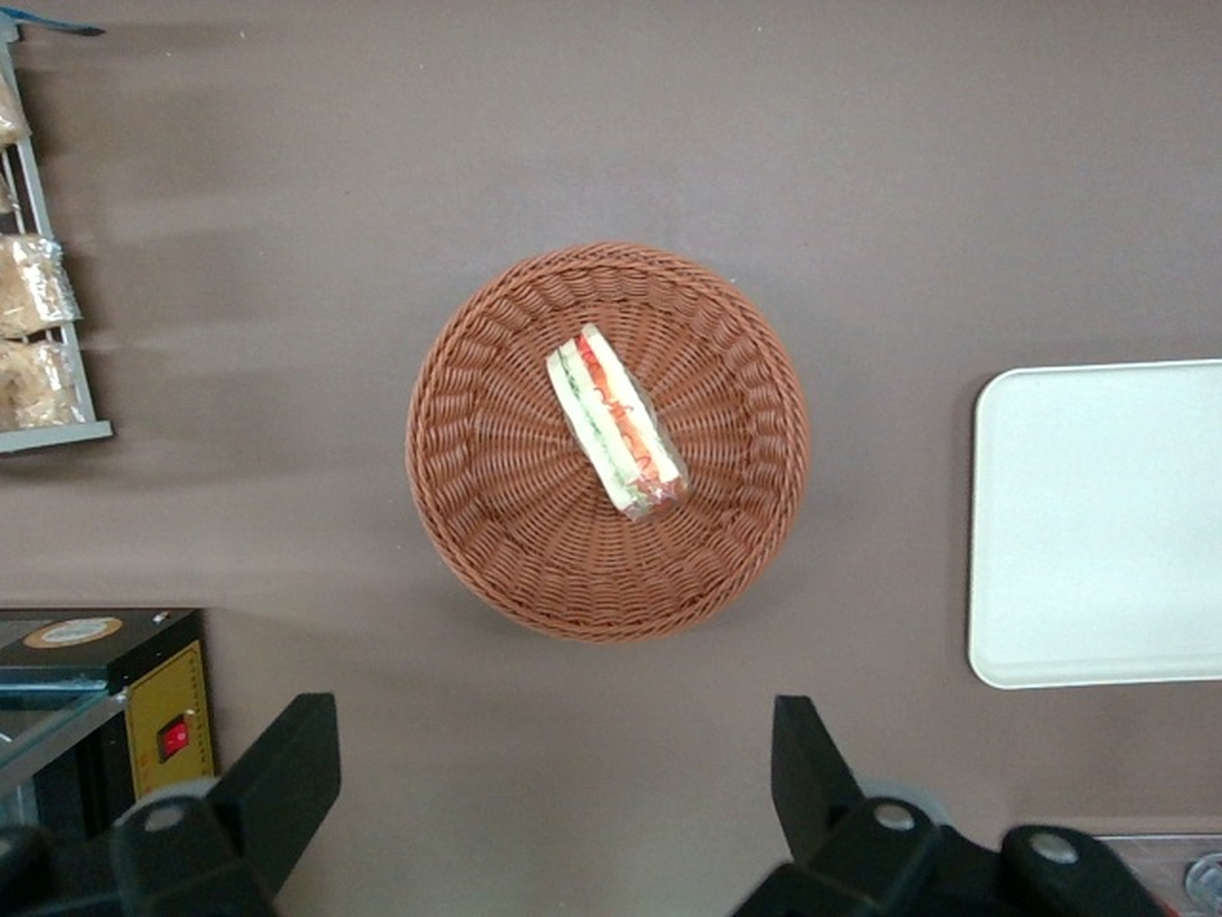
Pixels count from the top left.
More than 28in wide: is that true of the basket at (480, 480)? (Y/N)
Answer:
N
